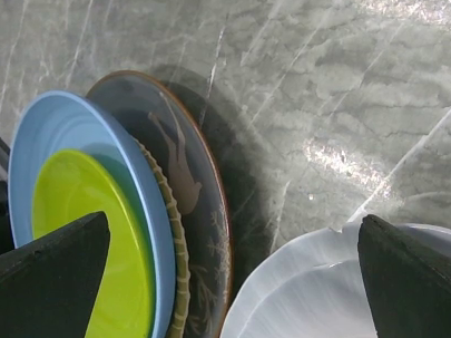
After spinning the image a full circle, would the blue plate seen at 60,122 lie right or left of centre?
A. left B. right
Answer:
A
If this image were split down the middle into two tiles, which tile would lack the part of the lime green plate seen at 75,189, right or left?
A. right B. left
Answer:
A
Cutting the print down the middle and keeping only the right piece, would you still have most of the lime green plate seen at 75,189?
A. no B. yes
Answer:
A
